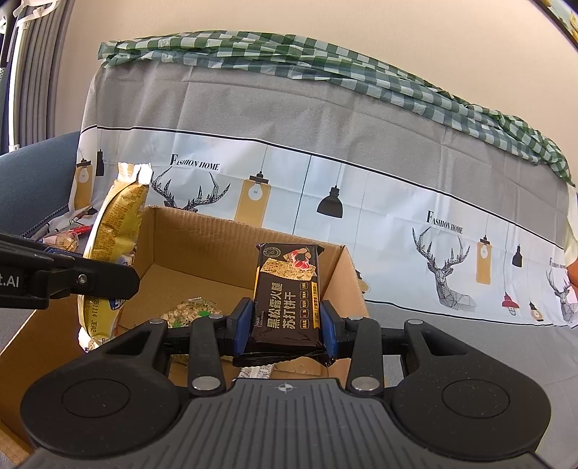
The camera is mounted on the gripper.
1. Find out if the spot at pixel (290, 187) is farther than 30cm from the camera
yes
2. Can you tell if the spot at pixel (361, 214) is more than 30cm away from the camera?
yes
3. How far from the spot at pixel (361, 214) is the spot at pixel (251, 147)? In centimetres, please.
28.2cm
